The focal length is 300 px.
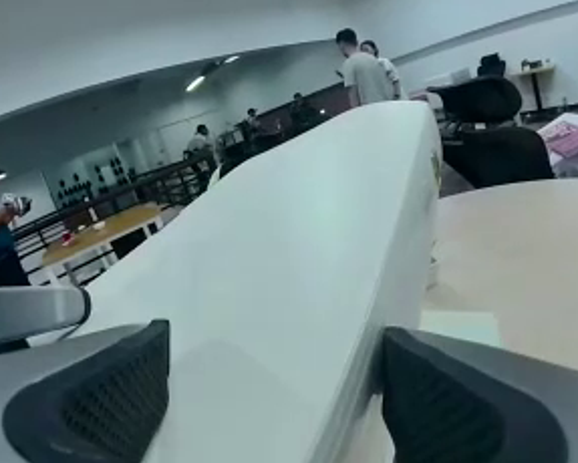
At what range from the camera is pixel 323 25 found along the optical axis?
4449 mm

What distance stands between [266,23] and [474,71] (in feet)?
11.133

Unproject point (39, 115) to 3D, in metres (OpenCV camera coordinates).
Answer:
(-4.433, -1.907, 4.140)

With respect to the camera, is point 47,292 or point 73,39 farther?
point 73,39

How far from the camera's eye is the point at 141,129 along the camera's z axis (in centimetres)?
505.5

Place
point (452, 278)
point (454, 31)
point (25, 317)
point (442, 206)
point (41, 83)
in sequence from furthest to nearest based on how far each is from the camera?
point (454, 31)
point (41, 83)
point (442, 206)
point (452, 278)
point (25, 317)

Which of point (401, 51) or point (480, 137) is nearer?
point (480, 137)

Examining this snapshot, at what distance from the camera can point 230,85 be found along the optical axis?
5.668m

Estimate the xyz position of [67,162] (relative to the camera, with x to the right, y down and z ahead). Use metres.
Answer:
(-3.999, -1.140, 4.602)

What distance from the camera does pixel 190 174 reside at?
4.777 meters

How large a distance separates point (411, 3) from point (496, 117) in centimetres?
487.5

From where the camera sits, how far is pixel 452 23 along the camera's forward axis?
381.2 cm

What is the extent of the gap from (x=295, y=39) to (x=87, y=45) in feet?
9.910

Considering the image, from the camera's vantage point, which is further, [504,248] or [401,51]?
[401,51]

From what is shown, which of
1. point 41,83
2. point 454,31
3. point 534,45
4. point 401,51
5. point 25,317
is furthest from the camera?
point 401,51

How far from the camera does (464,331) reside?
335 mm

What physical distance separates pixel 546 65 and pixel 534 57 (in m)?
0.324

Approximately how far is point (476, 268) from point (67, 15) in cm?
407.2

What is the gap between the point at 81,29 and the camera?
2453 mm

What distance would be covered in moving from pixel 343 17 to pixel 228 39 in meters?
2.555

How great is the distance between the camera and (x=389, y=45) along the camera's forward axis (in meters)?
4.765

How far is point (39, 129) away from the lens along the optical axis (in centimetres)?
420.0

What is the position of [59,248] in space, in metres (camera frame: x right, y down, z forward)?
(-1.837, 0.195, 2.102)
